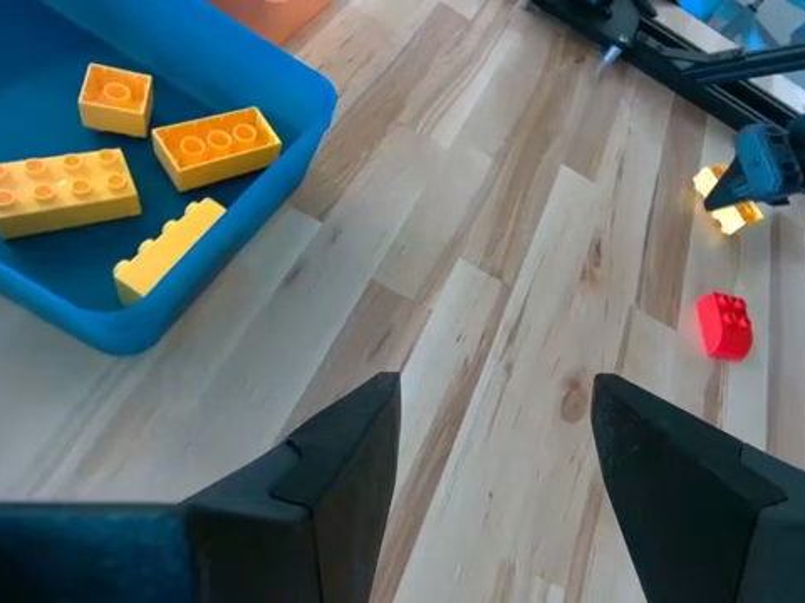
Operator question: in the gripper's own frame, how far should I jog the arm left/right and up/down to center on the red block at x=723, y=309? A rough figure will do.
19cm to the right and 9cm down.
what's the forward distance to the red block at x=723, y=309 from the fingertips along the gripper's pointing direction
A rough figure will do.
Around 29cm.
